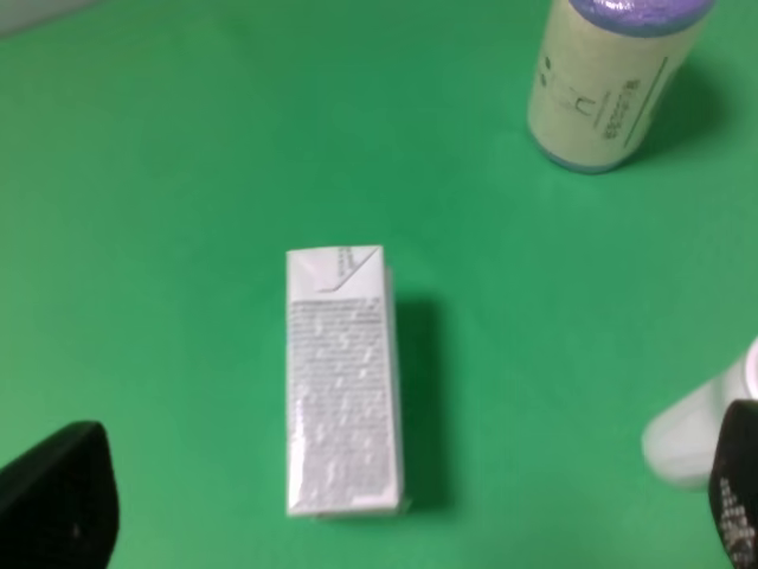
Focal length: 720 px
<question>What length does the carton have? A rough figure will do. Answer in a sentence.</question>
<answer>It measures roughly 104 mm.</answer>
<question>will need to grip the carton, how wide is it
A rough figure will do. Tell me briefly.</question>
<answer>Around 43 mm, I'd say.</answer>
